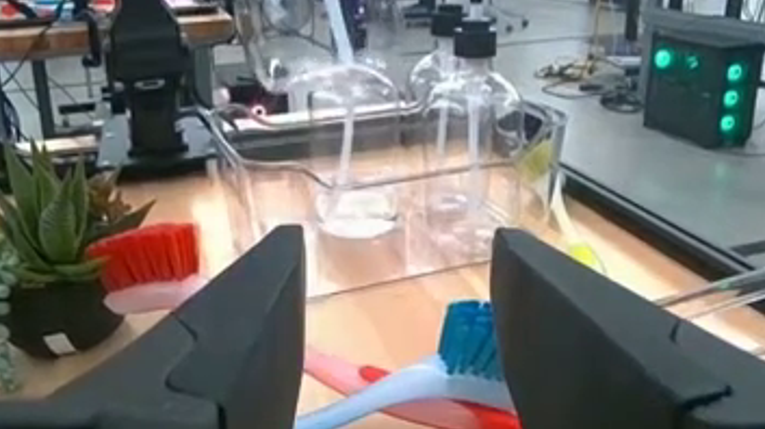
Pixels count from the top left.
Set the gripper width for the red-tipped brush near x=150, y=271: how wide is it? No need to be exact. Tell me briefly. Around 6 cm, I'd say.
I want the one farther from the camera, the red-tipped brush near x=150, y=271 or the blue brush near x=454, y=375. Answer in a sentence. The more distant is the red-tipped brush.
